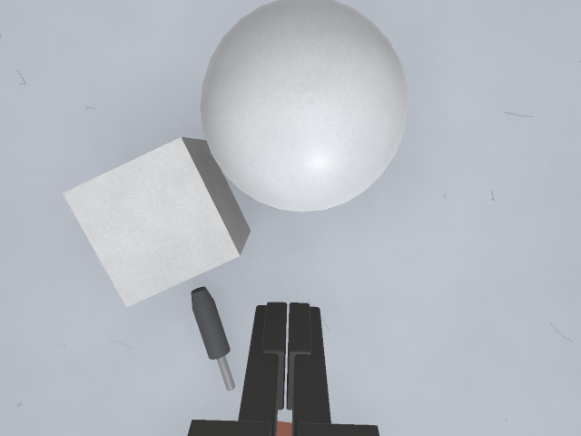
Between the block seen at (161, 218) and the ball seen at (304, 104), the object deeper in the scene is the block.
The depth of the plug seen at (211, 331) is 17.0 cm.
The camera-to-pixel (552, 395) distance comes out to 18.8 cm.
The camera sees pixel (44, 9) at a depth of 15.7 cm.
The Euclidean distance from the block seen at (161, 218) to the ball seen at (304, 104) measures 6.1 cm.
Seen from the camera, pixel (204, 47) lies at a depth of 16.0 cm.
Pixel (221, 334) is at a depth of 17.3 cm.
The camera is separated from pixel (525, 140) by 16.8 cm.
